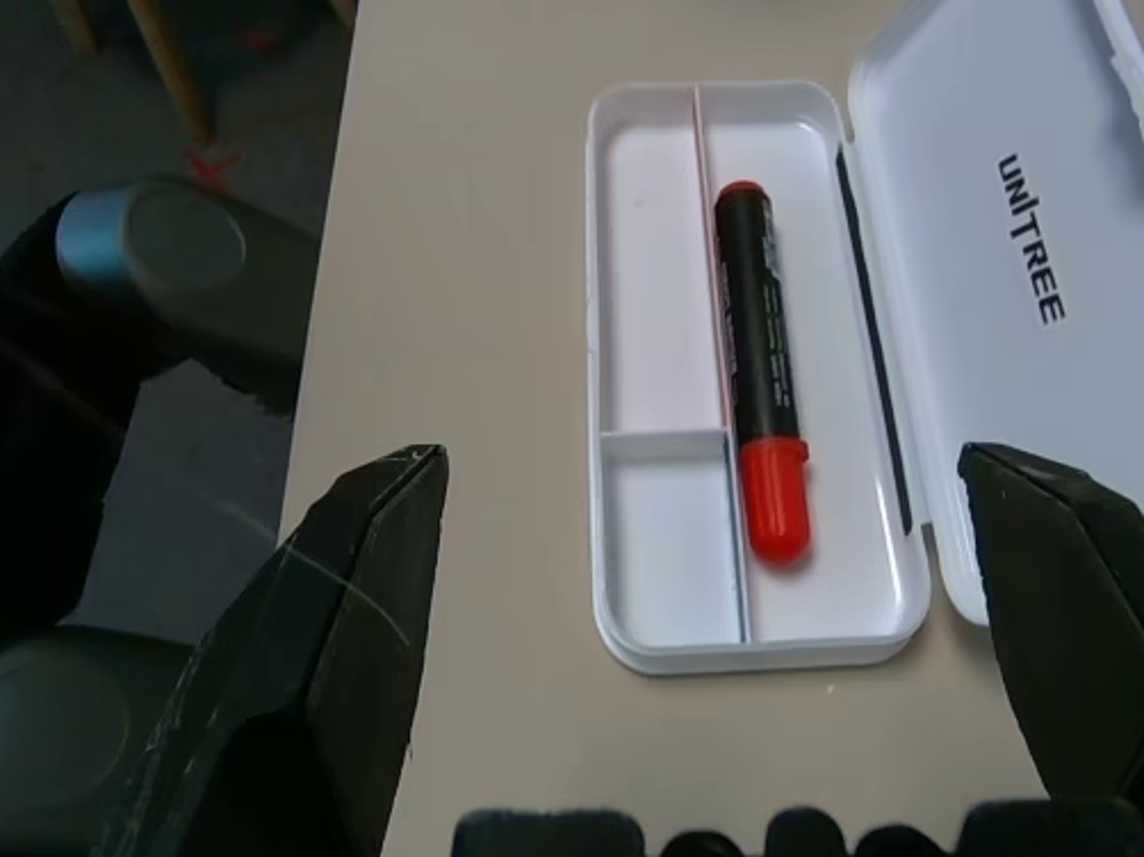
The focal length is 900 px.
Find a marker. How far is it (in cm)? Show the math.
Pixel: (762, 379)
Endpoints: (731, 376), (790, 369)
Size in the image = sqrt((790 - 731)^2 + (376 - 369)^2) = 59 px
True size: about 1.7 cm
Distance = focal length * true size / size in the image = 900 * 1.7 / 59 = 25.9 cm
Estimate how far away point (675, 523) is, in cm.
24.9
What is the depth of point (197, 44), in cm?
135.6
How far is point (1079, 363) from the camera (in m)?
0.21
